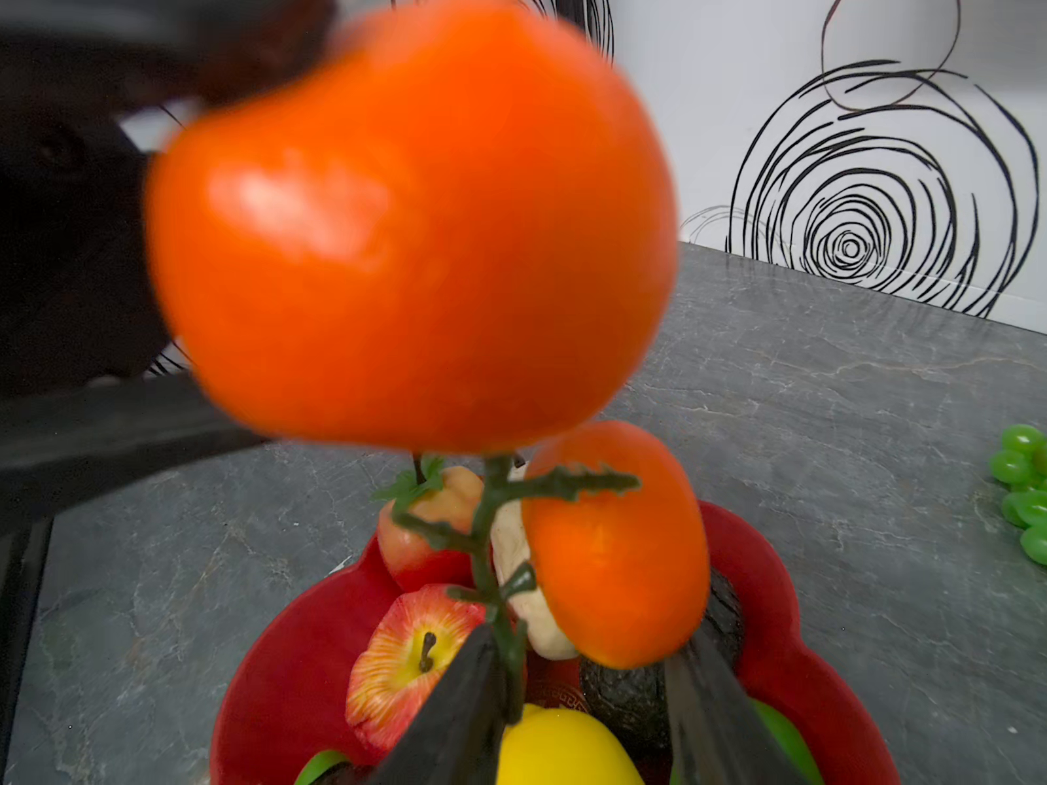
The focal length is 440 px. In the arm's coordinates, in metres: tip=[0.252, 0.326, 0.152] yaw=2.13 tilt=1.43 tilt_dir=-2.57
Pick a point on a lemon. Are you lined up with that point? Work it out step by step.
Lemon: pixel (559, 748)
Going straight down, the gripper lands at: (576, 640)
Error right in the picture ≈ -0.016 m
Error up in the picture ≈ 0.009 m, ignoring height (the point only appears below the landing spot because of the viewpoint)
Picture right, in the arm's axes = (cos(yaw), sin(yaw)) = (cos(2.13), sin(2.13)) = (-0.531, 0.848)
Picture up, in the arm's axes = (-sin(yaw), cos(yaw)) = (-0.848, -0.531)
Move = error right * picture right + error up * picture up = -0.016 * (-0.531, 0.848) + 0.009 * (-0.848, -0.531) = (0.001, -0.018) m
New position = tip + move = (0.252, 0.326) + (0.001, -0.018) = (0.253, 0.308) m
Distance to move = sqrt(0.001^2 + (-0.018)^2) = 0.018 m
Lined up (within 0.02 m)? 0.018 < 0.02, so yes
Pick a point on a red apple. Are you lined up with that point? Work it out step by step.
Red apple: pixel (423, 630)
Going straight down, the gripper lands at: (576, 640)
Error right in the picture ≈ -0.071 m
Error up in the picture ≈ 0.045 m
Picture right, in the arm's axes = (cos(yaw), sin(yaw)) = (cos(2.13), sin(2.13)) = (-0.531, 0.848)
Picture up, in the arm's axes = (-sin(yaw), cos(yaw)) = (-0.848, -0.531)
Move = error right * picture right + error up * picture up = -0.071 * (-0.531, 0.848) + 0.045 * (-0.848, -0.531) = (0.000, -0.084) m
New position = tip + move = (0.252, 0.326) + (0.000, -0.084) = (0.252, 0.242) m
Distance to move = sqrt(0.000^2 + (-0.084)^2) = 0.084 m
Lined up (within 0.02 m)? 0.084 >= 0.02, so no
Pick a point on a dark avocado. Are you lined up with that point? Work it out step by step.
Dark avocado: pixel (624, 696)
Going straight down, the gripper lands at: (576, 640)
Error right in the picture ≈ 0.008 m
Error up in the picture ≈ 0.027 m, ignoring height (the point only appears below the landing spot because of the viewpoint)
Picture right, in the arm's axes = (cos(yaw), sin(yaw)) = (cos(2.13), sin(2.13)) = (-0.531, 0.848)
Picture up, in the arm's axes = (-sin(yaw), cos(yaw)) = (-0.848, -0.531)
Move = error right * picture right + error up * picture up = 0.008 * (-0.531, 0.848) + 0.027 * (-0.848, -0.531) = (-0.027, -0.008) m
New position = tip + move = (0.252, 0.326) + (-0.027, -0.008) = (0.225, 0.318) m
Distance to move = sqrt((-0.027)^2 + (-0.008)^2) = 0.028 m
Lined up (within 0.02 m)? 0.028 >= 0.02, so no
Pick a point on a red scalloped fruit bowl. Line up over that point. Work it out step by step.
Red scalloped fruit bowl: pixel (279, 721)
Going straight down, the gripper lands at: (576, 640)
Error right in the picture ≈ -0.142 m
Error up in the picture ≈ 0.031 m, ignoring height (the point only appears below the landing spot because of the viewpoint)
Picture right, in the arm's axes = (cos(yaw), sin(yaw)) = (cos(2.13), sin(2.13)) = (-0.531, 0.848)
Picture up, in the arm's axes = (-sin(yaw), cos(yaw)) = (-0.848, -0.531)
Move = error right * picture right + error up * picture up = -0.142 * (-0.531, 0.848) + 0.031 * (-0.848, -0.531) = (0.049, -0.137) m
New position = tip + move = (0.252, 0.326) + (0.049, -0.137) = (0.301, 0.189) m
Distance to move = sqrt(0.049^2 + (-0.137)^2) = 0.145 m
Lined up already (within 0.02 m)? 0.145 >= 0.02, so no
